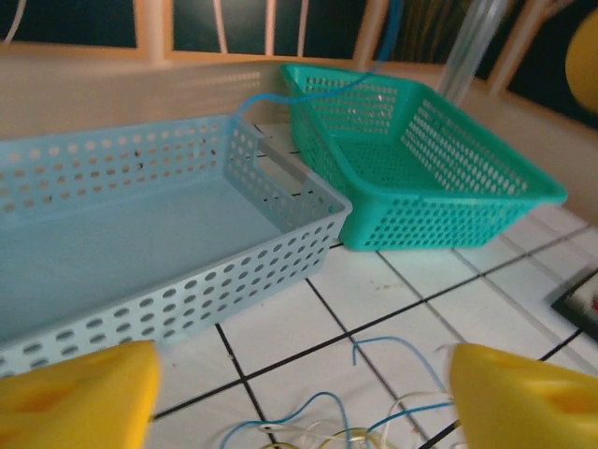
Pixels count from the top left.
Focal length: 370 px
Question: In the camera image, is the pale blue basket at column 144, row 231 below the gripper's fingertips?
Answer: no

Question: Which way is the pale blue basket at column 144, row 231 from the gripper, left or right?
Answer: left

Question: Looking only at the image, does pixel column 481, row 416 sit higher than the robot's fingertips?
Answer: no

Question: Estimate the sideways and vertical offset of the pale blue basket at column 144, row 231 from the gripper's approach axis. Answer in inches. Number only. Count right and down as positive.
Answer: (-6.1, 3.8)

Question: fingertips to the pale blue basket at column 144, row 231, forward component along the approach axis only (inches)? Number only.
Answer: 10.1

